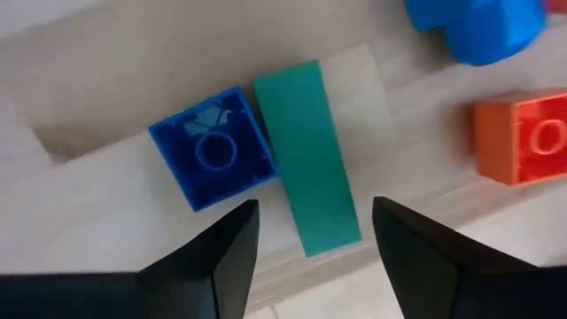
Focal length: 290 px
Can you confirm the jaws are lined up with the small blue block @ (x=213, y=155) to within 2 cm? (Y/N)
N
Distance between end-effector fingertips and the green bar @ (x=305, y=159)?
Around 2.1 cm to the green bar @ (x=305, y=159).
